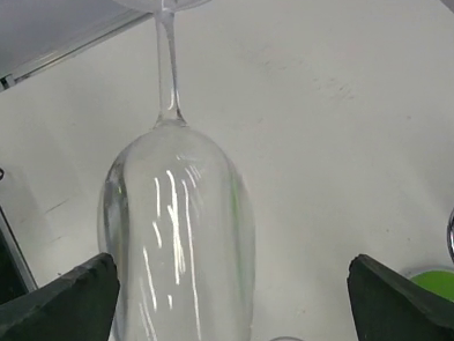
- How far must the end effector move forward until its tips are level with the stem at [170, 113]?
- 8 centimeters.
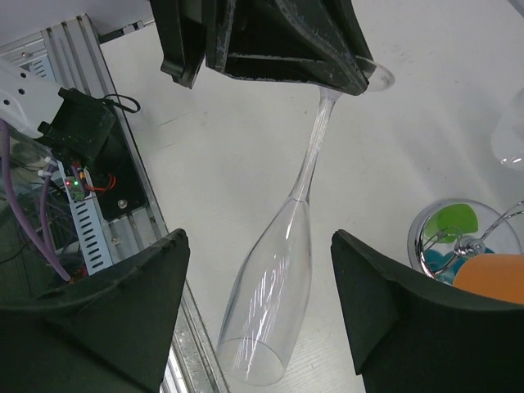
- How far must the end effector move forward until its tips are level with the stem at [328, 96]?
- 9 centimeters.
